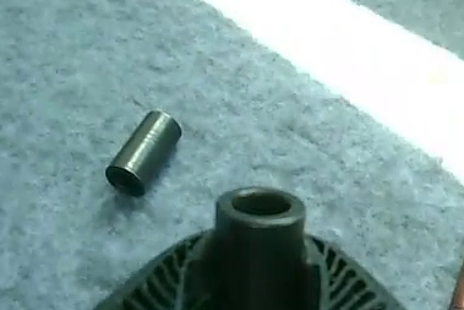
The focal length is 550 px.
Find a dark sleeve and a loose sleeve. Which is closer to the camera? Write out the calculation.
Dark sleeve: at (257, 295), depth ≈ 11.3 cm
Loose sleeve: at (143, 153), depth ≈ 22.3 cm
Depths: 11.3 < 22.3
Answer: dark sleeve
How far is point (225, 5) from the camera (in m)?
0.314
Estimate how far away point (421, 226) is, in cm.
22.6
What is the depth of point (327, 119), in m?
0.262
